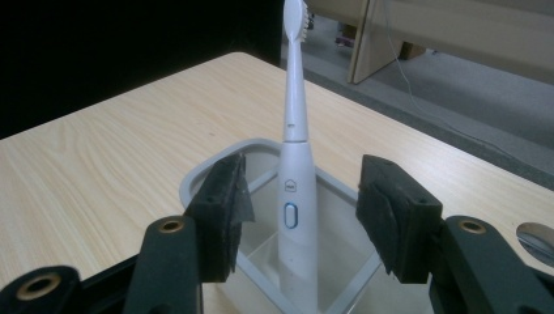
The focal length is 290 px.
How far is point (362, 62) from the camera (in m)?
1.755
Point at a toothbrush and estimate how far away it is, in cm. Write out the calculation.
Pixel: (297, 216)
Opposite edges: (280, 157), (311, 157)
Size in the image = 311 - 280 = 31 px
Real size ≈ 1.8 cm
Distance from the camera = focal length · real size / size in the image = 290 · 1.8 / 31 = 16.8 cm
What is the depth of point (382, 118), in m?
0.415
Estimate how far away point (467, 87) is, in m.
1.814
